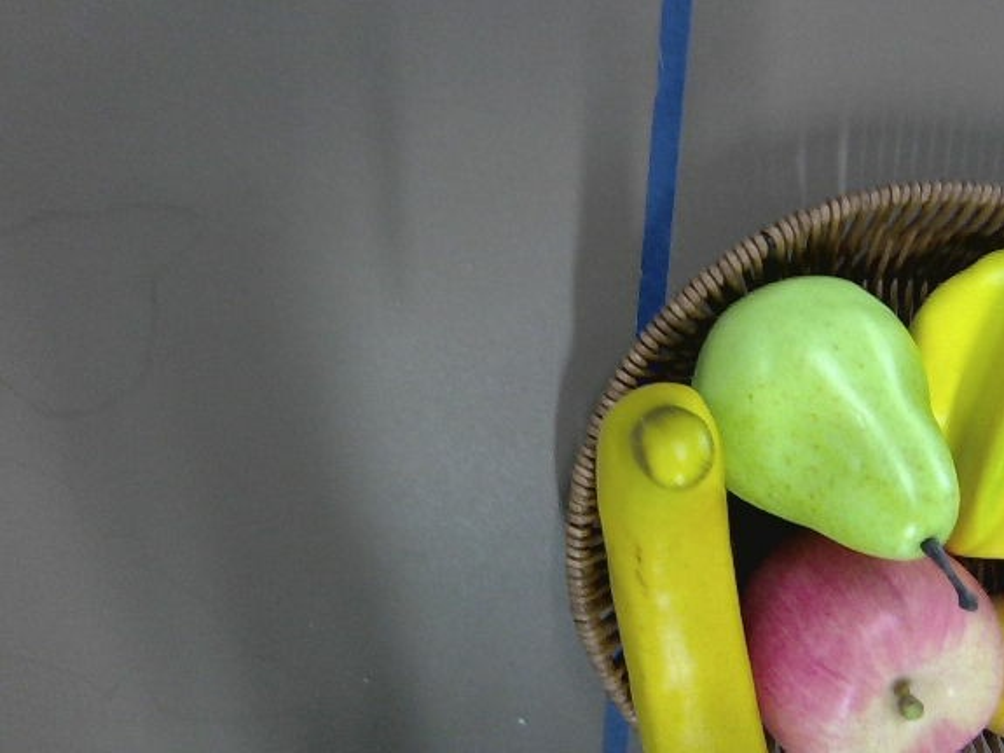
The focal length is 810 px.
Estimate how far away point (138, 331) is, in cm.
27.1
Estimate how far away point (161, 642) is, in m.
0.298
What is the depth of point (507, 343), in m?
0.287
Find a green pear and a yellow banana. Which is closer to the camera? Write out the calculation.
Green pear: at (809, 373), depth: about 22.6 cm
Yellow banana: at (660, 474), depth: about 17.3 cm
Depths: 17.3 < 22.6
Closer: yellow banana
